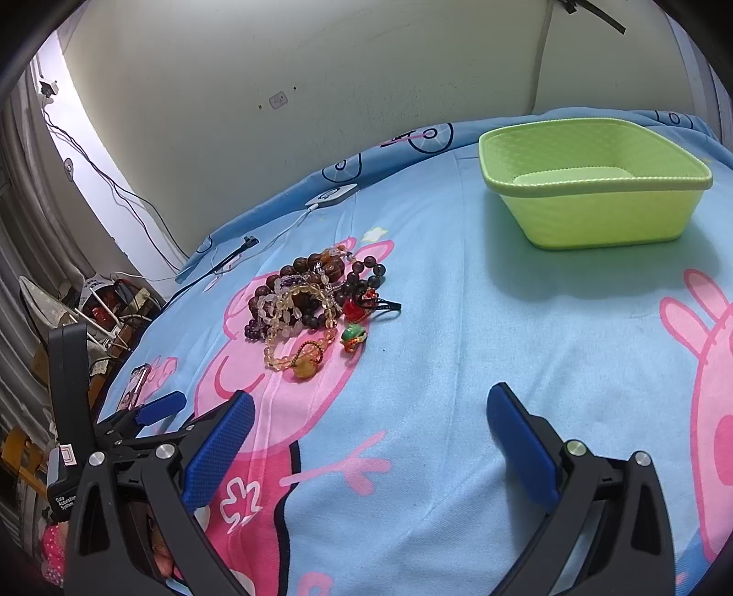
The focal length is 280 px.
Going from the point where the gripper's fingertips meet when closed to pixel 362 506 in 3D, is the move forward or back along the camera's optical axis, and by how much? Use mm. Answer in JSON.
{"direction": "back", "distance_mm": 30}

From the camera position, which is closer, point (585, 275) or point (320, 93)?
point (585, 275)

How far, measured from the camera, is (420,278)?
19.2cm

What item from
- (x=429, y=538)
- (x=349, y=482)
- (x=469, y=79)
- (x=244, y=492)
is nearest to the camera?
(x=429, y=538)

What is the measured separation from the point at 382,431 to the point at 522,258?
13.3cm

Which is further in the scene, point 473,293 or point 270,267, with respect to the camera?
point 270,267

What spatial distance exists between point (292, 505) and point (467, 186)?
0.31 meters

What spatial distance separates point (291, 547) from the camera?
0.313 ft

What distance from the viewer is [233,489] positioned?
13.4 cm

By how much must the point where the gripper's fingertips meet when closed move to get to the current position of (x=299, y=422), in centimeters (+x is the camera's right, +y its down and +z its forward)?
(-4.1, 2.8, 2.2)

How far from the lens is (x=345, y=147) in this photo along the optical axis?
1.368ft

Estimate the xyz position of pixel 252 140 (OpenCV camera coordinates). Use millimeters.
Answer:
(-219, -325, 431)

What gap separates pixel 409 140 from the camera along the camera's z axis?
14.07 inches

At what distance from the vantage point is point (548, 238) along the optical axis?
0.14 metres

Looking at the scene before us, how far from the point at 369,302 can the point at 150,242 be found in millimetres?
806

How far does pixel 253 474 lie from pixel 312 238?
0.932 ft

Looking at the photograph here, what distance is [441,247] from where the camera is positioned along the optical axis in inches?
8.14

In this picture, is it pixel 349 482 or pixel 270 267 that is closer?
pixel 349 482

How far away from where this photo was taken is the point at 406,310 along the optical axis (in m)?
0.18

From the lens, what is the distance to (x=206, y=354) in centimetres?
27.0

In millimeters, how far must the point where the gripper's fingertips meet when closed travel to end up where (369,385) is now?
20

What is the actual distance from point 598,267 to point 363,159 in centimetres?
37.6

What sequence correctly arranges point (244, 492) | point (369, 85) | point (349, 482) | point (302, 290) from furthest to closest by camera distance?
point (369, 85)
point (302, 290)
point (244, 492)
point (349, 482)

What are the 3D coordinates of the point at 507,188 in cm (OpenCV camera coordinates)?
(7.3, -6.4, 12.4)

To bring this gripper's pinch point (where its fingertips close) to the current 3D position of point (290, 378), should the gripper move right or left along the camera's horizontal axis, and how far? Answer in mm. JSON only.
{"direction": "left", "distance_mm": 54}

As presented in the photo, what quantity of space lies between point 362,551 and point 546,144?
342 mm

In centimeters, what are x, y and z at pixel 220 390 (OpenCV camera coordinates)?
(-12.6, 6.8, 21.1)
